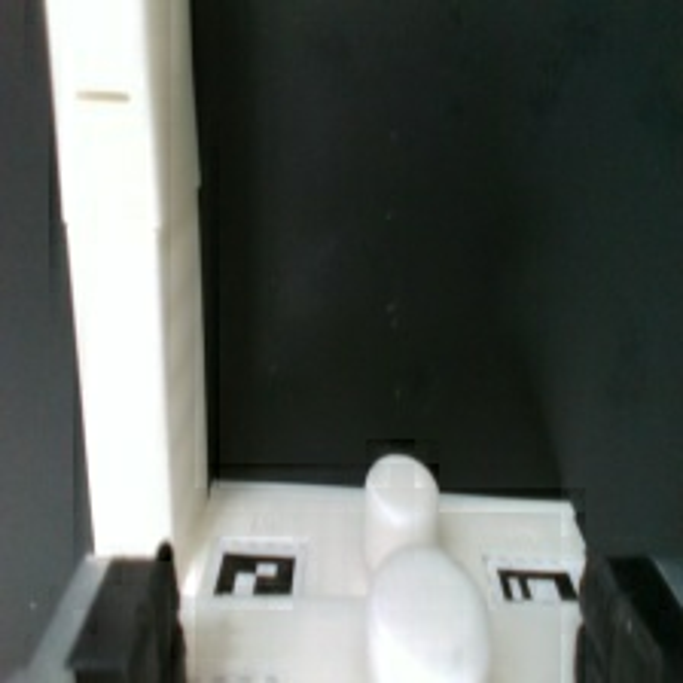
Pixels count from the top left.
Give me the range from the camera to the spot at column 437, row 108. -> From the look of it, the spot at column 437, row 108 is 13.1 cm from the camera.
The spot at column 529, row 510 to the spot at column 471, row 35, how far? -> A straight line from the spot at column 529, row 510 to the spot at column 471, row 35 would be 8.3 cm long.
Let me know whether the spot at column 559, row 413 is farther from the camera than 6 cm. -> Yes.
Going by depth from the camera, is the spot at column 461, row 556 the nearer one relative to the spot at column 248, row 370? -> Yes.
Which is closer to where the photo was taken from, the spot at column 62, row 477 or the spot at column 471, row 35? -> Of the spot at column 62, row 477 and the spot at column 471, row 35, the lower depth value goes to the spot at column 471, row 35.
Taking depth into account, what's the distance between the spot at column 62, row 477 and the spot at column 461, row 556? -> A straight line from the spot at column 62, row 477 to the spot at column 461, row 556 would be 12.4 cm long.
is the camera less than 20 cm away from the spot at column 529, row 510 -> Yes.
